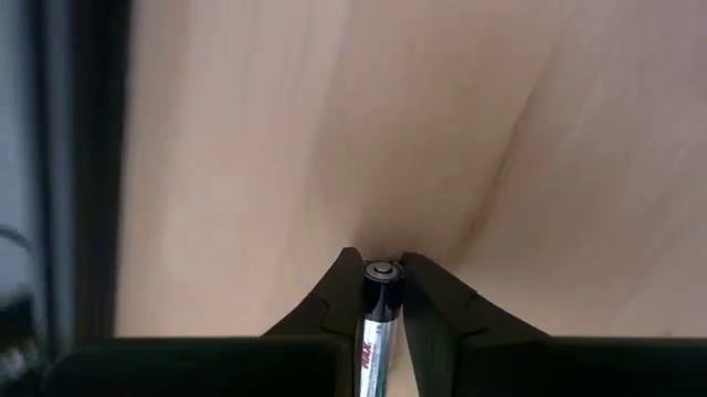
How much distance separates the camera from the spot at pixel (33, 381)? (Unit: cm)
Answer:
Around 15.9 cm.
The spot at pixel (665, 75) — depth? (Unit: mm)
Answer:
Around 76 mm.
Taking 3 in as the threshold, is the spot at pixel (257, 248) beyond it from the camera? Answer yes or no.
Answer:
Yes.
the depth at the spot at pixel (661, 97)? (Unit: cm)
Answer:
Around 7.7 cm.
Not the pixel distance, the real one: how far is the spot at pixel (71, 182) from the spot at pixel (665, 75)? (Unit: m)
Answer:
Around 0.169 m.
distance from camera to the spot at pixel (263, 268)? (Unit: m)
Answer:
Around 0.123 m.
